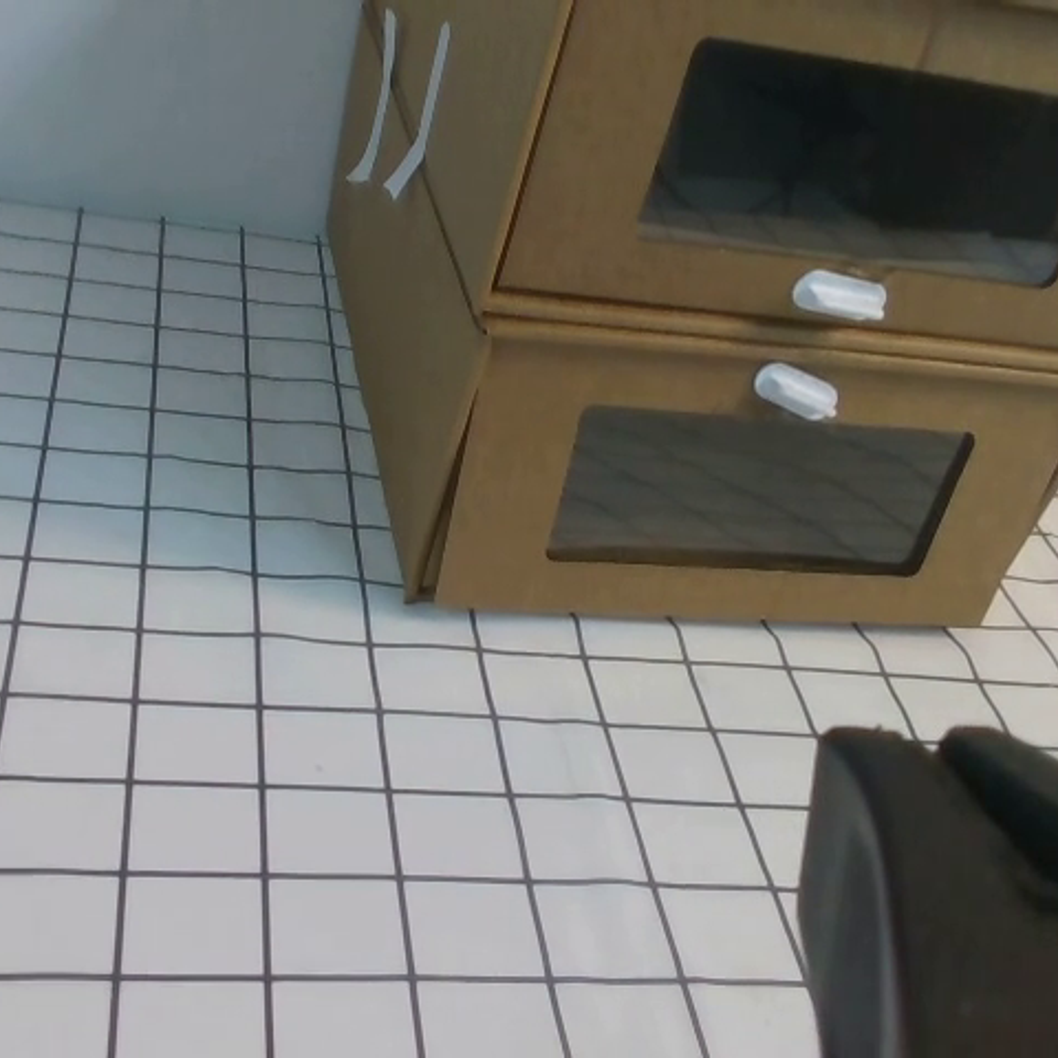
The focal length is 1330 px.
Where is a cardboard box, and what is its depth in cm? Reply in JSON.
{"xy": [516, 428], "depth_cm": 52.8}
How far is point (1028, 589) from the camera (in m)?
0.68
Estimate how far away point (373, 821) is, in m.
0.49
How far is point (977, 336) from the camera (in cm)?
54.3
